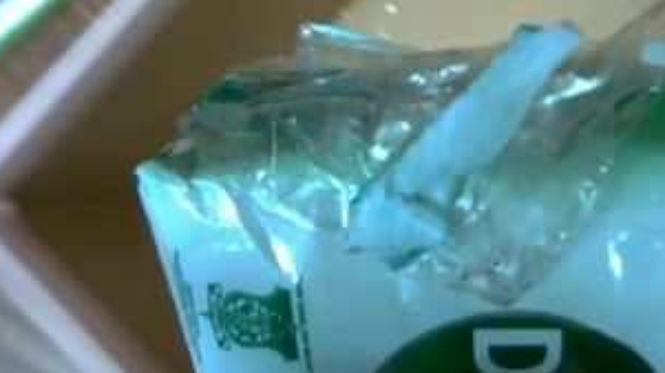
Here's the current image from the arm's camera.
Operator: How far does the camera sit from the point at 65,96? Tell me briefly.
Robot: That's 7.1 inches.
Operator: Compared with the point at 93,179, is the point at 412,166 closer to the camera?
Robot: yes
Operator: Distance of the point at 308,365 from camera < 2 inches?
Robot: no
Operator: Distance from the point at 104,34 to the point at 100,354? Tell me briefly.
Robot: roughly 2.9 inches
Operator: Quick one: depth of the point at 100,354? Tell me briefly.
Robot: 6.8 inches or so.
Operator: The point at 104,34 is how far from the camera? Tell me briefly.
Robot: It's about 6.9 inches away.
